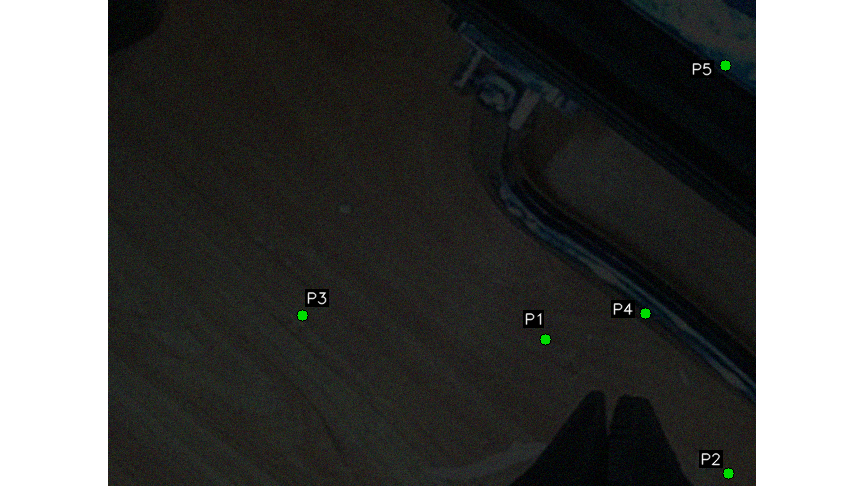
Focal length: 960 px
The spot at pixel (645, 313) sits 0.218 meters from the camera.
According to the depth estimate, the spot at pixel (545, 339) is 0.236 meters from the camera.
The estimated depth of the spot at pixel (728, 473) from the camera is 0.219 meters.
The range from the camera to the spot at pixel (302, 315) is 0.263 meters.
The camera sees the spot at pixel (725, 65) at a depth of 0.185 meters.
